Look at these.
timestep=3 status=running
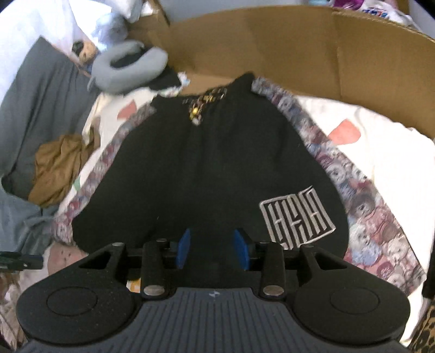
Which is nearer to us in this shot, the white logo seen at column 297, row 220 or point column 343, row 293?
Point column 343, row 293, it seems.
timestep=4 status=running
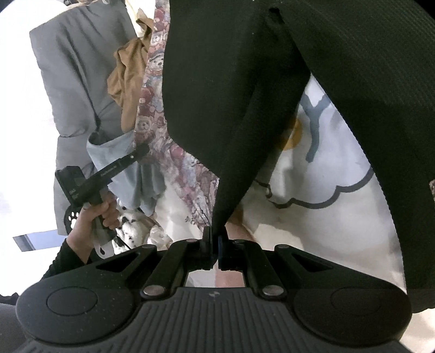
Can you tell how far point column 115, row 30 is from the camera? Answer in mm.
I'd estimate 450 mm.
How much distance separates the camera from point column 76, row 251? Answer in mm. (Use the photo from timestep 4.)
I'd estimate 305 mm.
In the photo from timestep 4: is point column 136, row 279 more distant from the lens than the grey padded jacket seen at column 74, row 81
no
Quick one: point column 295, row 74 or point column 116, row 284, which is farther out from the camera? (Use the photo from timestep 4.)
The more distant is point column 295, row 74.
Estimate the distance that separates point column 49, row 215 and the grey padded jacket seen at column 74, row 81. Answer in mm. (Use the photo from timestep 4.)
I'd say 757 mm.
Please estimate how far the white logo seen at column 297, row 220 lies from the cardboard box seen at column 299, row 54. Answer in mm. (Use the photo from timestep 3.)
Roughly 357 mm in a straight line.
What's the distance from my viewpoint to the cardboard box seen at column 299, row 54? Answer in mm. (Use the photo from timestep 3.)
Its depth is about 352 mm.
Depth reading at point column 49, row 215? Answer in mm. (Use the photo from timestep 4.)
About 838 mm from the camera.
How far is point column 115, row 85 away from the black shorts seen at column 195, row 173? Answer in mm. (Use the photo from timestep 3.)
Around 484 mm.
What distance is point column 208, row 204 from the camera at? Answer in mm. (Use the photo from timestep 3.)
Its depth is about 307 mm.
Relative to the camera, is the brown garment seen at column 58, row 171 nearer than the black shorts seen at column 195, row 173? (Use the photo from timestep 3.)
no
